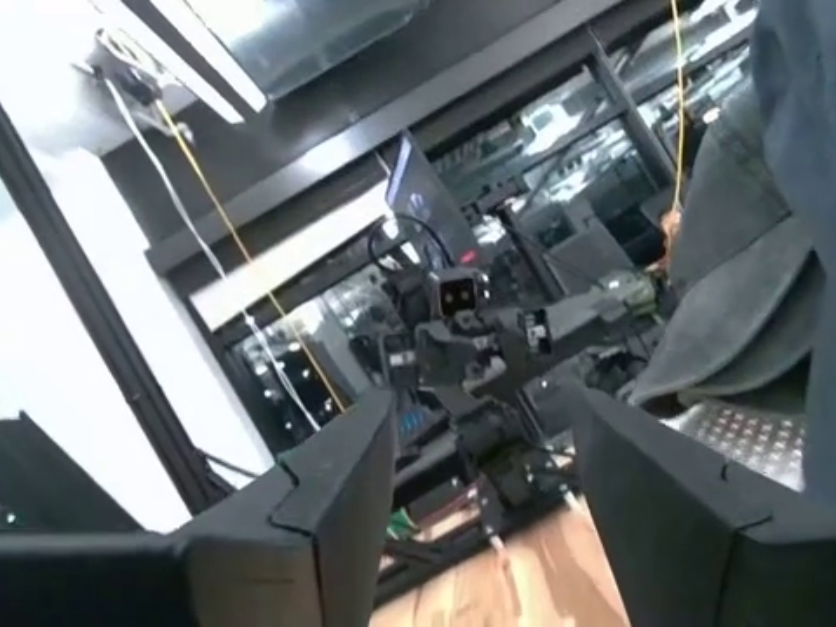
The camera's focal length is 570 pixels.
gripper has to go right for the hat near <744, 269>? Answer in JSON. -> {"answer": true}
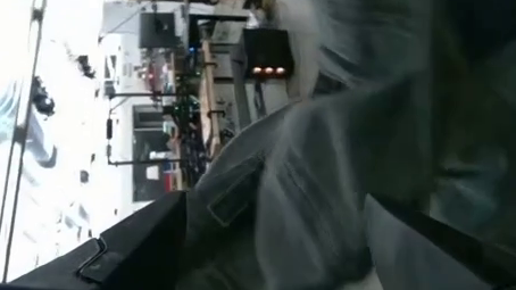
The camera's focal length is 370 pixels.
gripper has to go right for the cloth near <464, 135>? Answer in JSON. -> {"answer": true}
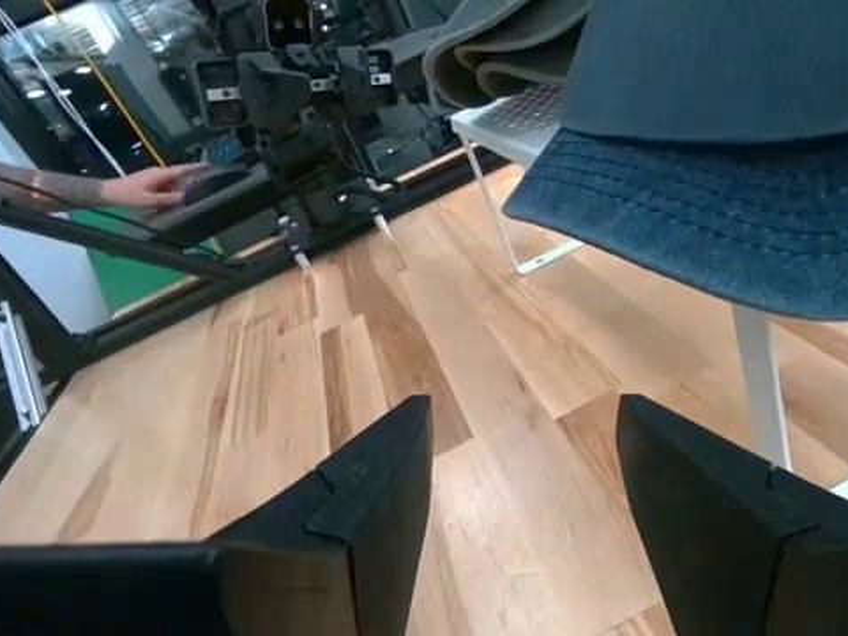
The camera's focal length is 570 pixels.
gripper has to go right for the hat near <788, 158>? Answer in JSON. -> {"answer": true}
